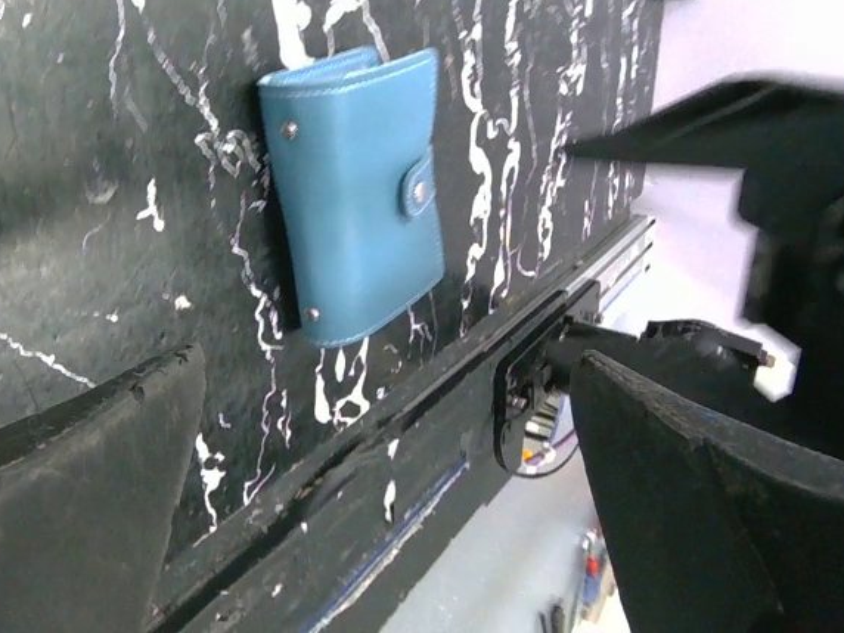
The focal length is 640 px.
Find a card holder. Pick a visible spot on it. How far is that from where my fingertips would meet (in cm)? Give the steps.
Where the fingertips would meet: at (384, 361), depth ≈ 14.9 cm
Card holder: at (351, 105), depth ≈ 21.9 cm
Forward = object depth - fingertip depth = 21.9 - 14.9 = 7.0 cm
Right of the fingertips ≈ -1.2 cm
Down from the fingertips ≈ -7.9 cm
Total distance = √(forward² + right² + down²) = √(7.0² + (-1.2)² + (-7.9)²) = 10.6 cm
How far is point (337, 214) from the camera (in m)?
0.232
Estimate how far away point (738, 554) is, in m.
0.076
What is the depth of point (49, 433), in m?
0.091
